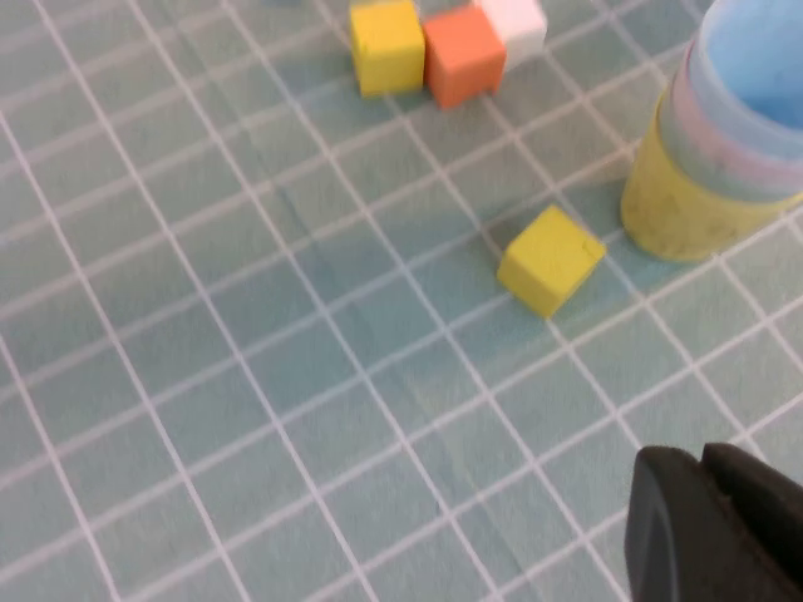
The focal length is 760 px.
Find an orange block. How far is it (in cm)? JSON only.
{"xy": [467, 53], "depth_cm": 39.9}
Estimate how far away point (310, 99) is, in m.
0.428
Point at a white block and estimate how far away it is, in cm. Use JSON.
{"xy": [517, 19], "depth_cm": 41.7}
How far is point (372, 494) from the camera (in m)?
0.352
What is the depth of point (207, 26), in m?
0.444
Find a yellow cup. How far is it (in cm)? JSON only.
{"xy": [681, 222], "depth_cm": 35.0}
